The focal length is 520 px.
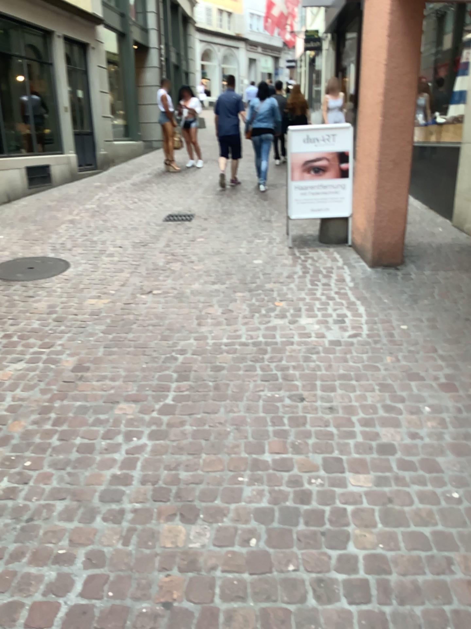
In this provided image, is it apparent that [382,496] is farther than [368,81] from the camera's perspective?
No

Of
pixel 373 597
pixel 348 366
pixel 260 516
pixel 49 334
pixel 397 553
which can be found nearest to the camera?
pixel 373 597

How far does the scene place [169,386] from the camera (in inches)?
114

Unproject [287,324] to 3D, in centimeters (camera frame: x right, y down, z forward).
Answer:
(36, 12, 356)

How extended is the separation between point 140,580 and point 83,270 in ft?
11.4

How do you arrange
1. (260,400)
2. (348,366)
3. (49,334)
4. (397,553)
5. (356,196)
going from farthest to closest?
(356,196)
(49,334)
(348,366)
(260,400)
(397,553)

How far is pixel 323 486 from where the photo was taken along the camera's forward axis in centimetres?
214

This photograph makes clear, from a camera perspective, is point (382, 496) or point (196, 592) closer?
point (196, 592)

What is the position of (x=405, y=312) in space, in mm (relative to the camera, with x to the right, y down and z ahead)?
(1201, 31, 3639)

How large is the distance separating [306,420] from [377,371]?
632 mm

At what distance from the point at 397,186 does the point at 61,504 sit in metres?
3.60

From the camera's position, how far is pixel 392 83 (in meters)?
4.16

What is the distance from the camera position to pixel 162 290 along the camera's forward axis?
429 cm

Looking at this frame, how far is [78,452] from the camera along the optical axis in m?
2.40

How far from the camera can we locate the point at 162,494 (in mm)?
2143

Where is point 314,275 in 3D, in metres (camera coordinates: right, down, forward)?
(0.68, -0.28, 4.42)

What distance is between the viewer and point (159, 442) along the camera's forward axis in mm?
2451

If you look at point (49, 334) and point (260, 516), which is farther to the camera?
point (49, 334)

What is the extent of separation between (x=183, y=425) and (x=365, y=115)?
3.19 meters

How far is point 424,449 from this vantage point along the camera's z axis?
7.62 ft

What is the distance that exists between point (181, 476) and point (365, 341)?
1.57m

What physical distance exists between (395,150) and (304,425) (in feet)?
9.10

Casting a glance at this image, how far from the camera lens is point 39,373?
309cm
